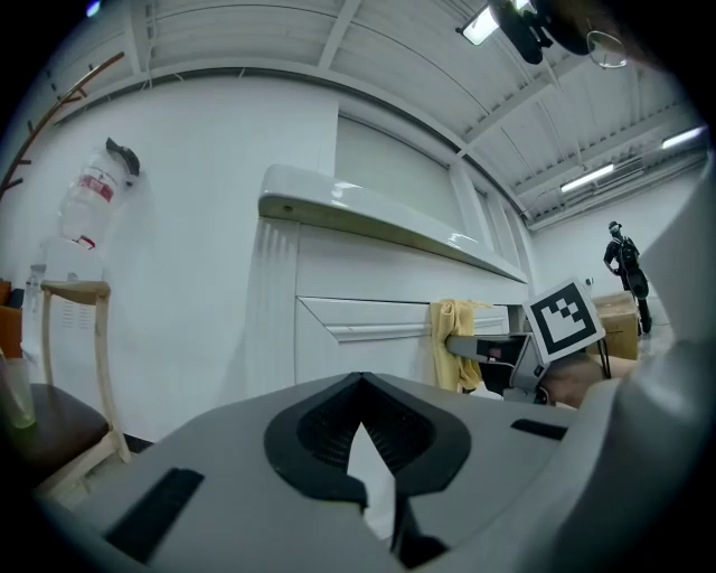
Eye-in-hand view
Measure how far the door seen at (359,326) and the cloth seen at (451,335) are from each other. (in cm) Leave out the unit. 14.2
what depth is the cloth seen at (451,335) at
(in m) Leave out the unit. 0.229
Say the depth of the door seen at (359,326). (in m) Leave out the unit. 0.202
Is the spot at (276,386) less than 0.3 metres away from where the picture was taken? yes
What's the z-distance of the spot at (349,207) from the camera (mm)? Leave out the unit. 183
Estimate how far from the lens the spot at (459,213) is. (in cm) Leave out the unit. 164.8
